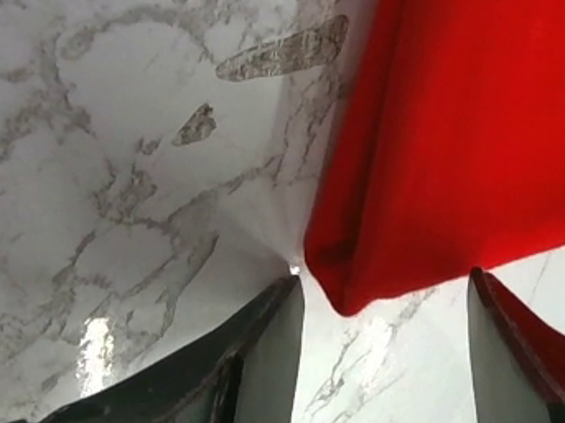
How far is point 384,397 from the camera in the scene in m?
0.204

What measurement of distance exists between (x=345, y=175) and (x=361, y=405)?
93mm

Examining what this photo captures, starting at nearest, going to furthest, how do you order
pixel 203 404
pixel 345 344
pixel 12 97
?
pixel 203 404 < pixel 12 97 < pixel 345 344

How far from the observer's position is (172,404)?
81 mm

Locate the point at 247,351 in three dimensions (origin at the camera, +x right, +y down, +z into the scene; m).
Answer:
(-0.005, 0.021, 0.100)

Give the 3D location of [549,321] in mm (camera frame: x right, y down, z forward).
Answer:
(103, 43, 237)

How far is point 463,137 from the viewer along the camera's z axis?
13.8cm

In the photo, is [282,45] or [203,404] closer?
[203,404]

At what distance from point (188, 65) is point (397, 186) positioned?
51 mm

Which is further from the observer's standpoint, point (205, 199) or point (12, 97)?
point (205, 199)

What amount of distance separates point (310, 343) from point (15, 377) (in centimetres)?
6.9

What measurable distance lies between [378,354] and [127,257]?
90mm

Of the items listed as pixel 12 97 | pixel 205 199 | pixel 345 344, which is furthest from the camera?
pixel 345 344

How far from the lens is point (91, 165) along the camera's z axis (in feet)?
0.371

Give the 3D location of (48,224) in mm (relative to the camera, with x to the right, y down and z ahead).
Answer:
(-39, 2, 116)

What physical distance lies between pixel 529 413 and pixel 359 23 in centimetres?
7.7

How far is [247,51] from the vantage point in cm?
11.5

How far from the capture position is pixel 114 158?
0.376 ft

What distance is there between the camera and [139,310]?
135 mm

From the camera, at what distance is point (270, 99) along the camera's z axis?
0.123m

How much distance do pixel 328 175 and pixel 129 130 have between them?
0.140 ft

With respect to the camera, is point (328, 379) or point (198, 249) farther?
point (328, 379)

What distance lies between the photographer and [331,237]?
0.474 feet
